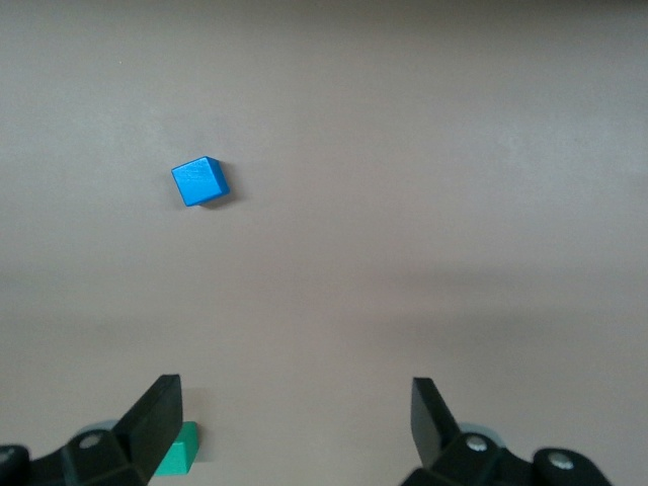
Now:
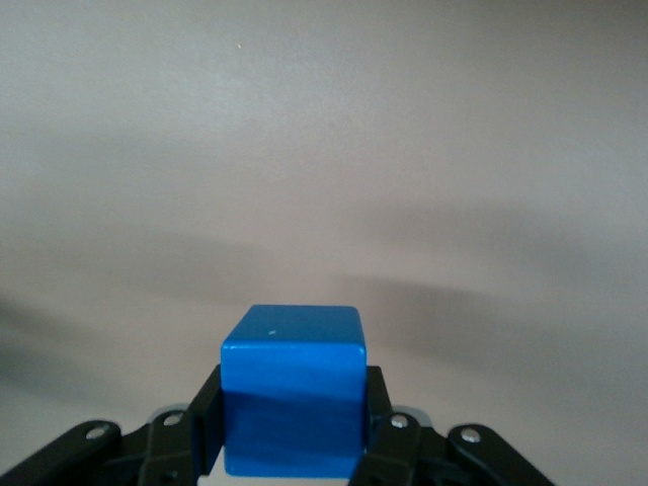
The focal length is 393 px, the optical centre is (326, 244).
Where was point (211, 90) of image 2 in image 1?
[107, 93]
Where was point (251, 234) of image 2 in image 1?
[146, 172]
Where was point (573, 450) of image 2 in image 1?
[359, 264]
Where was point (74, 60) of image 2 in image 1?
[18, 86]
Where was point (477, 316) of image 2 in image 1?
[284, 194]
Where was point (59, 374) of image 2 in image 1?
[29, 299]
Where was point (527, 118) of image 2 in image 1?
[280, 81]
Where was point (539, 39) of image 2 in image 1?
[275, 42]
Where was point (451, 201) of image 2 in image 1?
[253, 132]
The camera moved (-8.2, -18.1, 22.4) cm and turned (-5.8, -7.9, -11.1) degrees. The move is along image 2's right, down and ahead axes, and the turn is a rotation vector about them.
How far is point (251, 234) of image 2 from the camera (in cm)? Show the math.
Same point in image 1: (146, 172)
Lens distortion: small
Corrected for the turn = (146, 172) rotated by (5.8, 7.9, 11.1) degrees = (224, 107)
Disparity in y = 107 - 234 = -127 px
Pixels from centre = 107 - 244 = -137 px
Depth = (focal length * move down - pixels from centre * move ahead) / disparity = (393 * (-18.1) - (-137) * 22.4) / (-127) = (-7113.3 - (-3068.8)) / (-127) = -4044.5 / (-127) = 31.8 cm
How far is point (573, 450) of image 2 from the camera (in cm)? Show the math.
Same point in image 1: (359, 264)
Lens distortion: small
Corrected for the turn = (359, 264) rotated by (5.8, 7.9, 11.1) degrees = (413, 236)
Disparity in y = 236 - 450 = -214 px
Pixels from centre = 236 - 244 = -8 px
Depth = (focal length * move down - pixels from centre * move ahead) / disparity = (393 * (-18.1) - (-8) * 22.4) / (-214) = (-7113.3 - (-179.2)) / (-214) = -6934.1 / (-214) = 32.4 cm
